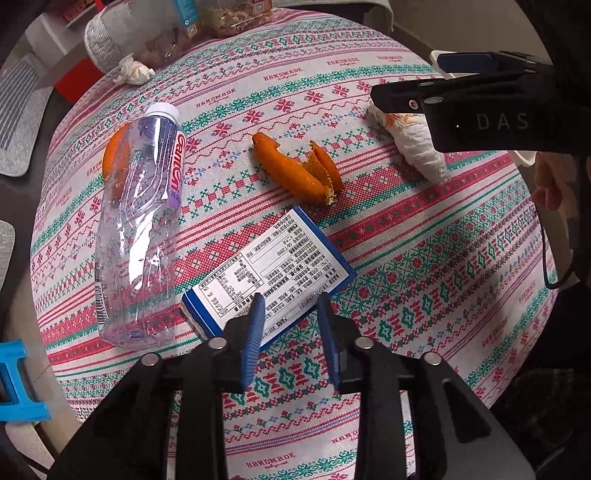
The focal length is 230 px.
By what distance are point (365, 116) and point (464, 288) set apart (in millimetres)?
163

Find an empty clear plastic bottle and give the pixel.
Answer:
(138,228)

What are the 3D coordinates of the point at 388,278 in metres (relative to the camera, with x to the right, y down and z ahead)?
(0.064, 0.022, 0.139)

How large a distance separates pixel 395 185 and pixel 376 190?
1.7 centimetres

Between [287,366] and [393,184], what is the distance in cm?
14.7

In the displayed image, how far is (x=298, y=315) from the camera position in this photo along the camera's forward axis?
0.123 metres

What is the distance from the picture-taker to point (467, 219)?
146mm

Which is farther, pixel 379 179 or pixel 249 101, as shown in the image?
pixel 249 101

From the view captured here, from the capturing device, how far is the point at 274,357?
0.131 m

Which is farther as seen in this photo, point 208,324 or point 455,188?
point 455,188

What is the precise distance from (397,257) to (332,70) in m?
0.197

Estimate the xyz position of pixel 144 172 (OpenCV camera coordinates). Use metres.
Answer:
(-0.098, -0.048, 0.124)

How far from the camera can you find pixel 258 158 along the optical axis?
0.501 ft

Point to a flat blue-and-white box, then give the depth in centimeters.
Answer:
[270,280], 12.6 centimeters

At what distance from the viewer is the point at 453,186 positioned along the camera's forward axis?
153mm

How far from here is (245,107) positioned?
0.174 metres

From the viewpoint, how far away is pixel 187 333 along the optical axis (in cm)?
13.5

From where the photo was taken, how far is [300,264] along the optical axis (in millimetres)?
127
